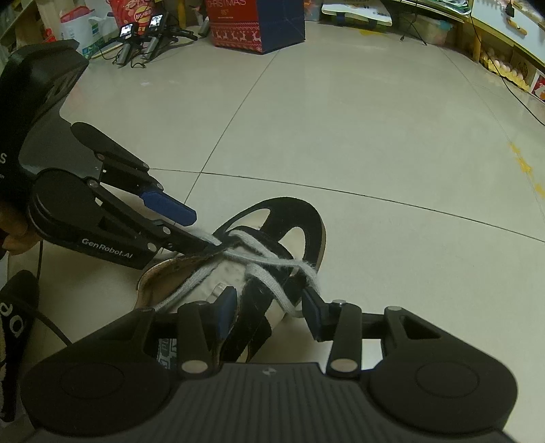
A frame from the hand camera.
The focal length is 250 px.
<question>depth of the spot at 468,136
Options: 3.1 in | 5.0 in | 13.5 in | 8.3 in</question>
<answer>13.5 in</answer>
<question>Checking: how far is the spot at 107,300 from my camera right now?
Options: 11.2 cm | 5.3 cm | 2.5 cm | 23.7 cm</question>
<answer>23.7 cm</answer>
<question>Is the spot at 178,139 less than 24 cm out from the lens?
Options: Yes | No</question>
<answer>No</answer>
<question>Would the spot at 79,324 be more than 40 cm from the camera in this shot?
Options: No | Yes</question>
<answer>No</answer>
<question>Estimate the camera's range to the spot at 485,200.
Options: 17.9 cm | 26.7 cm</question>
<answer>26.7 cm</answer>
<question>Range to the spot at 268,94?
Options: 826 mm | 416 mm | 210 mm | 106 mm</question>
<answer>416 mm</answer>
